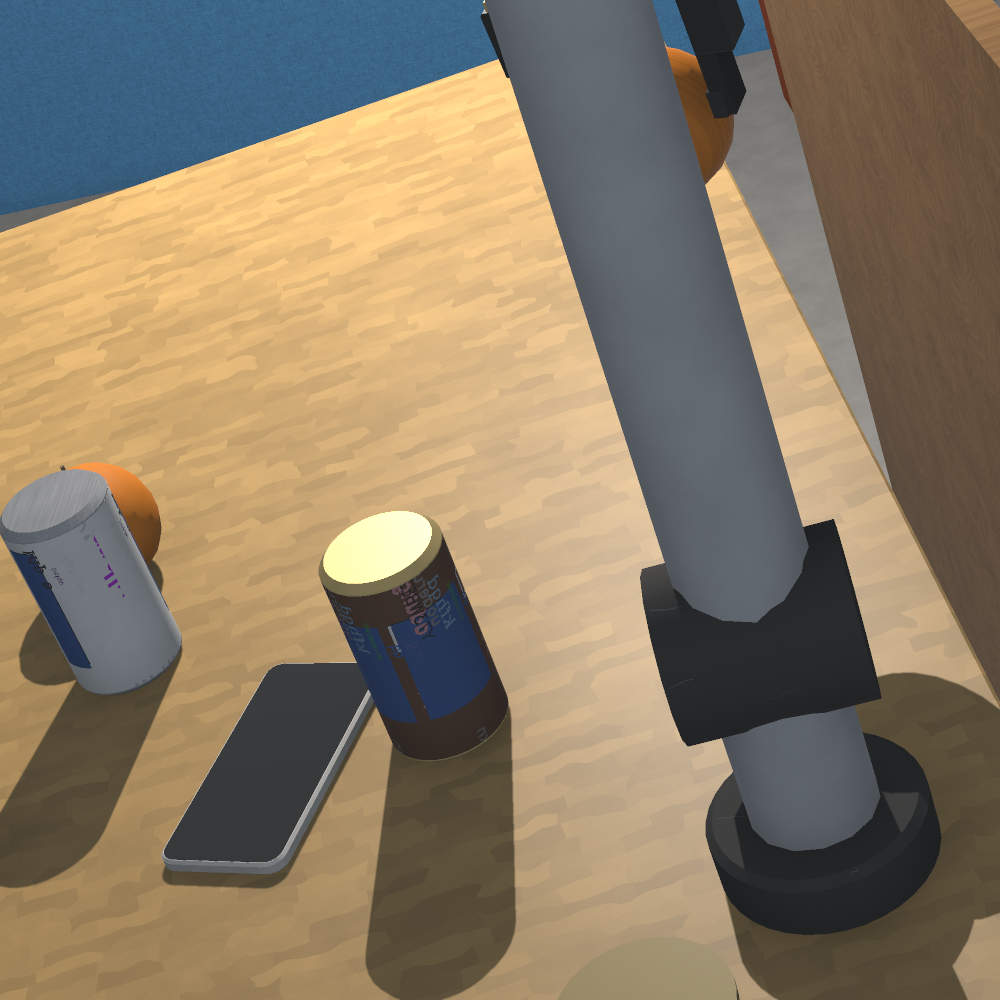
[INFO] sensor-to-point [270, 791] distance: 1.24 meters
[INFO] the phone near [272, 771] / point [411, 886] distance: 0.13 meters
[INFO] closer to camera (point [432, 542] vs point [956, 371]): point [432, 542]
